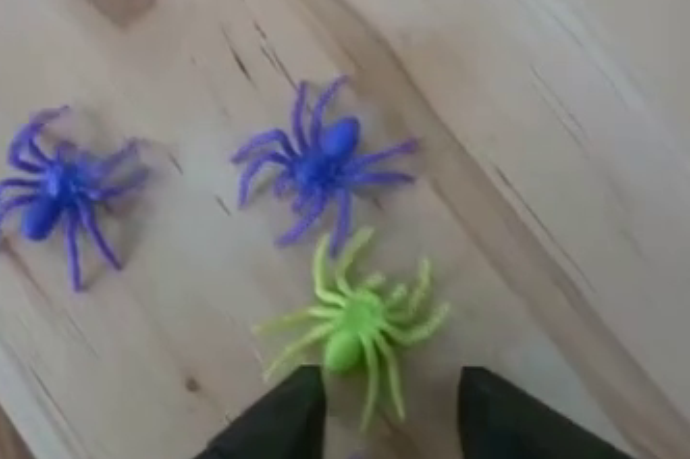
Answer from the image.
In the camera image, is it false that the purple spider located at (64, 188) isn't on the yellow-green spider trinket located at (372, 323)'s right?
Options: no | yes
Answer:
no
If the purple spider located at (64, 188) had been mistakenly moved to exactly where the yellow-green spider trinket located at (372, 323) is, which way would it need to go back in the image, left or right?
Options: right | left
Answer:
left
